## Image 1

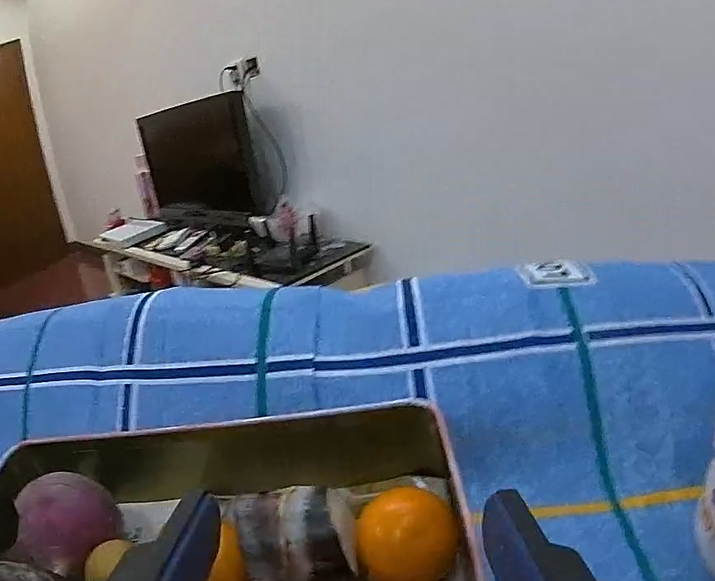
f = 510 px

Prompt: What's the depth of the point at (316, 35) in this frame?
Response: about 1.41 m

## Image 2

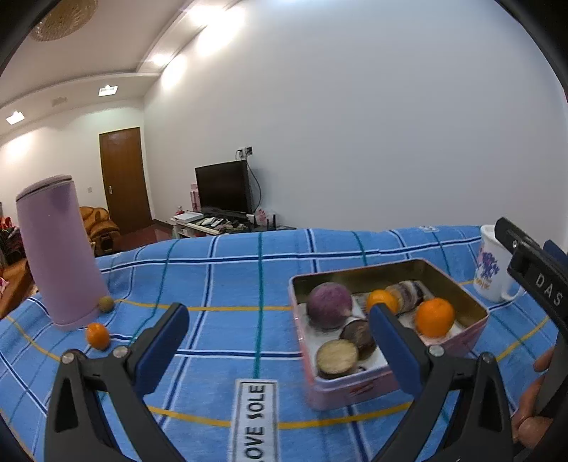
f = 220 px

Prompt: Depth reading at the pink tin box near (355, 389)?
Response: about 0.13 m

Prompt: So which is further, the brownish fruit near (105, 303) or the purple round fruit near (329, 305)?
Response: the brownish fruit

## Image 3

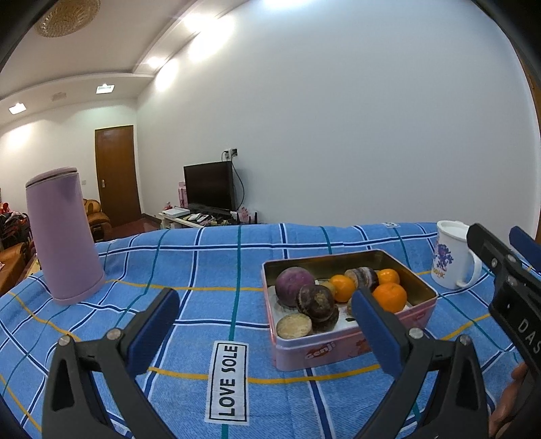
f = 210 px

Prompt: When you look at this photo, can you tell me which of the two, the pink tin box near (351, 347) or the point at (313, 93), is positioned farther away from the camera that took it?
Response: the point at (313, 93)

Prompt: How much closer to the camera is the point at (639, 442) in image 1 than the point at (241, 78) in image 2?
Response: 1.31 m

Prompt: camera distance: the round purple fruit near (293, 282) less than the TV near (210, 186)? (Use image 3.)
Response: yes

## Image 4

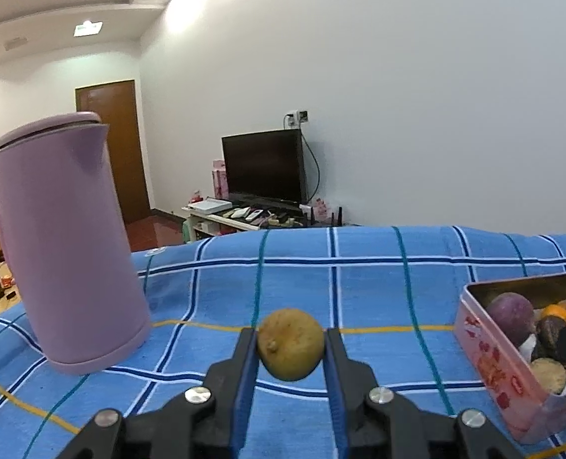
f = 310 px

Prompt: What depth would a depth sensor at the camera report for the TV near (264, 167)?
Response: about 1.94 m

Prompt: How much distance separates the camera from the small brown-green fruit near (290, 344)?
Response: about 0.10 m

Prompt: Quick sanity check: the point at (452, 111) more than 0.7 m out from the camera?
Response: yes

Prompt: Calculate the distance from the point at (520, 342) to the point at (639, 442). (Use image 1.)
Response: about 0.07 m

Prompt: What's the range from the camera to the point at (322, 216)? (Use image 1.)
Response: about 1.69 m

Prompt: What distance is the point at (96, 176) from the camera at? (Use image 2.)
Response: about 2.86 m

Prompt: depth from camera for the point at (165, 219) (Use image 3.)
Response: about 2.31 m

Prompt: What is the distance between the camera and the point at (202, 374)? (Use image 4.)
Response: about 0.22 m

